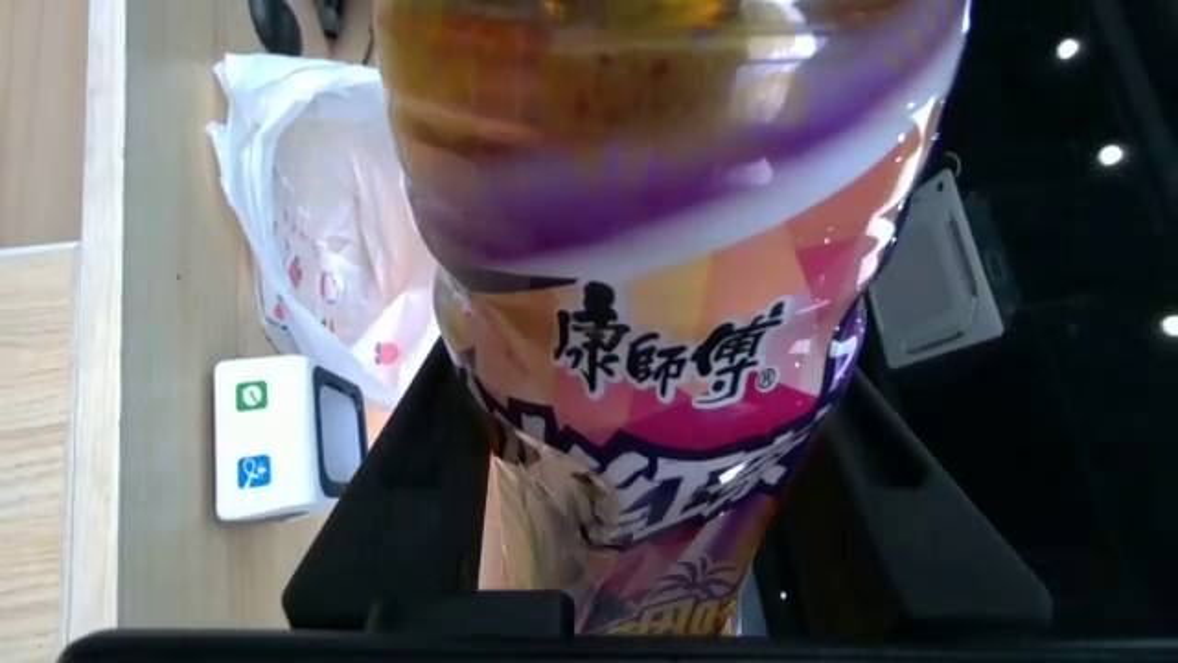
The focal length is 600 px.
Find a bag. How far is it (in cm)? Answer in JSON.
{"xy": [313, 177], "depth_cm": 63.4}
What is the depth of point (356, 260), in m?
0.709
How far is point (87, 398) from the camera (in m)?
0.271
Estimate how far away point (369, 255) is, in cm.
71.1
